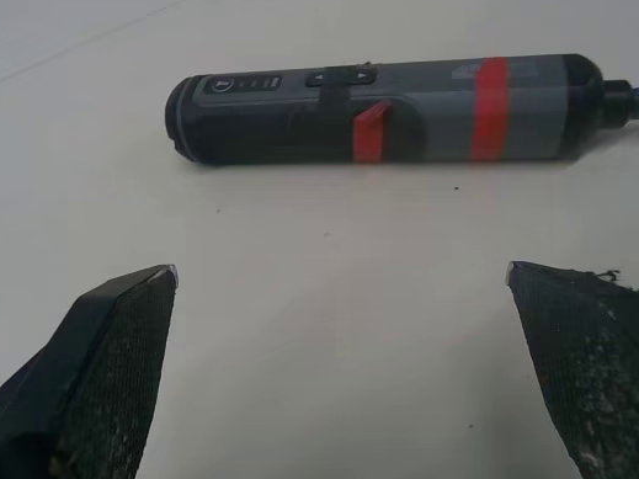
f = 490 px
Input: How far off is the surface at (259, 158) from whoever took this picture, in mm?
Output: 177 millimeters
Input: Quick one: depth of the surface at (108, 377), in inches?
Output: 2.7 inches
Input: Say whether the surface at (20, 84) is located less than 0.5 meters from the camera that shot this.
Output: yes
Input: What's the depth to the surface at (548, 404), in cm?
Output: 8.7 centimeters
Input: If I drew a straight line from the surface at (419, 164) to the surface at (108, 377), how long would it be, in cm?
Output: 13.2 centimeters
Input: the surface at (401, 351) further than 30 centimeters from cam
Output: no
